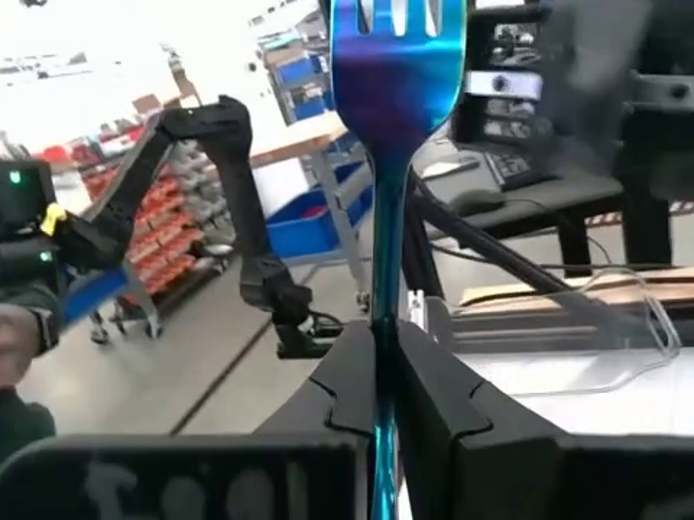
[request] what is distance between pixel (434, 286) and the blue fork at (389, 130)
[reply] Close to 0.56 meters.
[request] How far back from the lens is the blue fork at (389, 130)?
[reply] 0.09 meters, roughly.
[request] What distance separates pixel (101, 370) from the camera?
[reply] Roughly 3.30 meters from the viewpoint.
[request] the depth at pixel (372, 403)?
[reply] Approximately 0.07 meters.
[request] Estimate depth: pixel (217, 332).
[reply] About 3.32 meters.
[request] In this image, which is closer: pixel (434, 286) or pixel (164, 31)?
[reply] That's pixel (434, 286).
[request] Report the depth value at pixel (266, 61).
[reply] Its depth is about 4.28 meters.
